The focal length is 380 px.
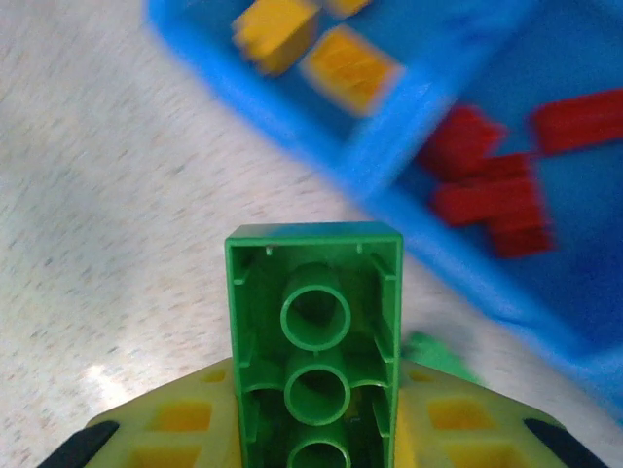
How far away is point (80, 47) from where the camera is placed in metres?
0.272

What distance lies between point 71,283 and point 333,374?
0.233 m

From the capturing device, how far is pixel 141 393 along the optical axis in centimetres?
23.7

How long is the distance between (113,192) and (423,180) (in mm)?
209

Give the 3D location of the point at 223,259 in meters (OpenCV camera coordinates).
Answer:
(-0.059, 0.014, 0.250)

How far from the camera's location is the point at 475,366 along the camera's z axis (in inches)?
9.43

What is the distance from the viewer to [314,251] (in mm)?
82

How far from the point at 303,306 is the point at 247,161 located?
19.3 cm

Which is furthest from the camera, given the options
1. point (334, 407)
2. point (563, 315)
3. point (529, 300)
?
point (563, 315)

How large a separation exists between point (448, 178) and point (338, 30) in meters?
0.118

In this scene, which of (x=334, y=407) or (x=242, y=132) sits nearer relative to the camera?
(x=334, y=407)

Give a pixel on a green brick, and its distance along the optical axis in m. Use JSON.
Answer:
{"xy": [313, 341], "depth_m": 0.073}

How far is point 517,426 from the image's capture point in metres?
0.060

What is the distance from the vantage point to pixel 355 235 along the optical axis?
0.069 meters

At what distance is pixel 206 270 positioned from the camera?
0.816 feet

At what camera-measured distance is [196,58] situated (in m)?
0.212

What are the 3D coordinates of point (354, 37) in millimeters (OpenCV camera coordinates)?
(29, -140, 265)

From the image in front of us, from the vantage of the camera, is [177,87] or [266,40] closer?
[266,40]
